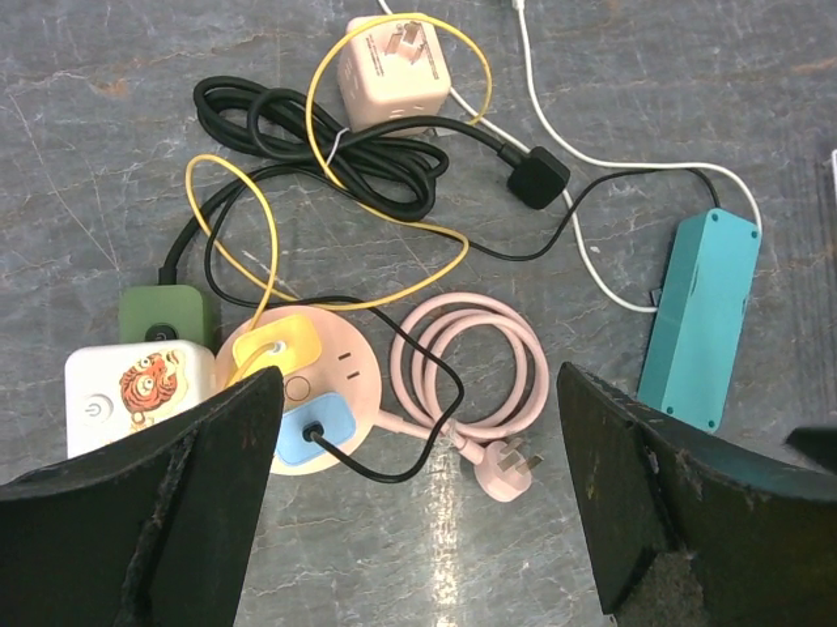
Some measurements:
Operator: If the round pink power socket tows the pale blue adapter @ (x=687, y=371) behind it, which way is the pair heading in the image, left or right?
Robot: Left
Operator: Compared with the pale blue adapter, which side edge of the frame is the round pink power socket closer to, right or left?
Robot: Left
